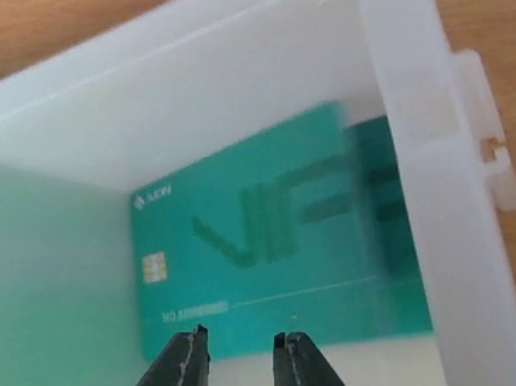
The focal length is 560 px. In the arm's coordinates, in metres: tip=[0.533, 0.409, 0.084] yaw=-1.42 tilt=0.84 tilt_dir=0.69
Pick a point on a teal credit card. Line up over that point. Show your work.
Teal credit card: at (258, 239)
Going straight down, the gripper lands at: (340, 343)
Error right in the picture: about -0.021 m
Error up in the picture: about 0.026 m
Picture right, in the arm's axes = (cos(yaw), sin(yaw)) = (cos(-1.42), sin(-1.42)) = (0.150, -0.989)
Picture up, in the arm's axes = (-sin(yaw), cos(yaw)) = (0.989, 0.150)
Move = error right * picture right + error up * picture up = -0.021 * (0.150, -0.989) + 0.026 * (0.989, 0.150) = (0.023, 0.025) m
Target = tip + move = (0.533, 0.409) + (0.023, 0.025) = (0.556, 0.434) m
Length of the move = sqrt(0.023^2 + 0.025^2) = 0.034 m
Lined up before the move (within 0.02 m)? 0.034 >= 0.02, so no
